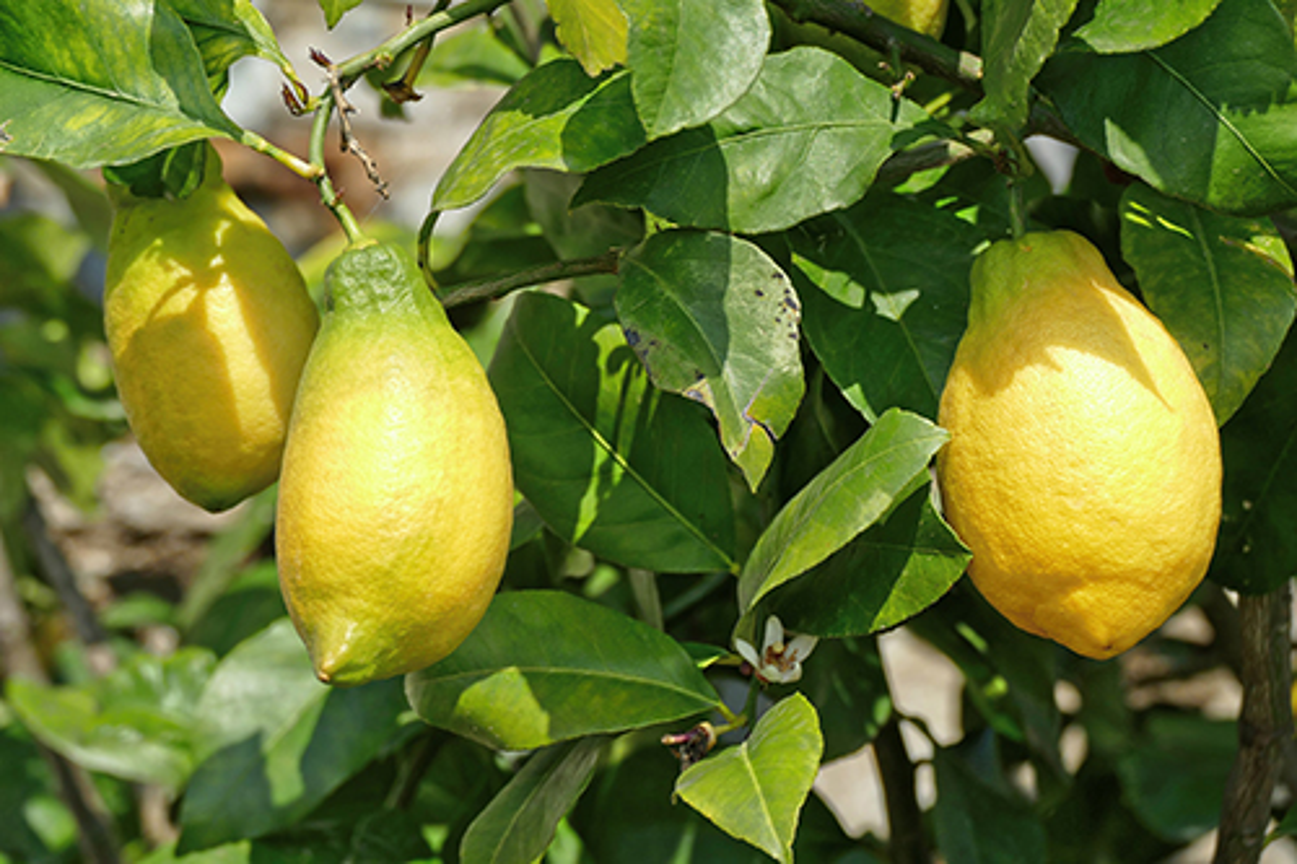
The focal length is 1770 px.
[INFO] the stem located at (530, 278) compared to the lemon located at (390, 478), nearer: lemon
[INFO] the sunlit leaf located at (559, 675) est. width (cm): 4
[INFO] the lemon located at (390, 478) physical width (cm): 5
[INFO] approx. length of the green leaf located at (769, 151) (cm): 9
[INFO] the lemon located at (390, 478) longest visible dimension (cm): 10
[INFO] camera depth of the green leaf located at (769, 151) (cm): 44
